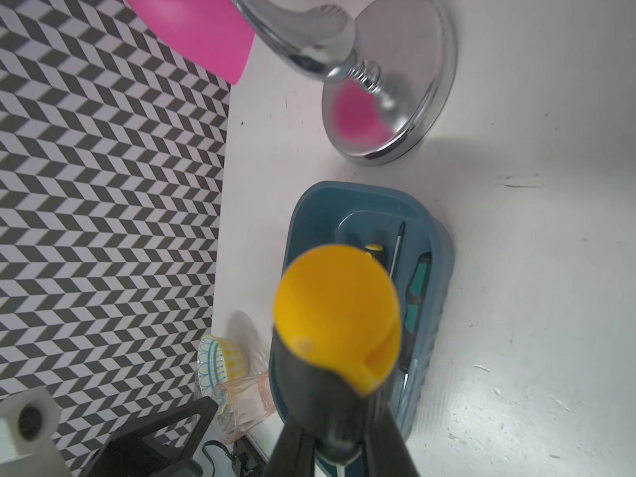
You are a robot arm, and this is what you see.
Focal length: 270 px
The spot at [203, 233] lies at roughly 54.8 cm from the camera.
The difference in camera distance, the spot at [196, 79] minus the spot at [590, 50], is 32.1 cm.
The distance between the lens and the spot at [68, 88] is 38.2 cm.
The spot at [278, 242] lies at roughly 39.7 cm from the camera.
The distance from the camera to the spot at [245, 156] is 46.2 cm.
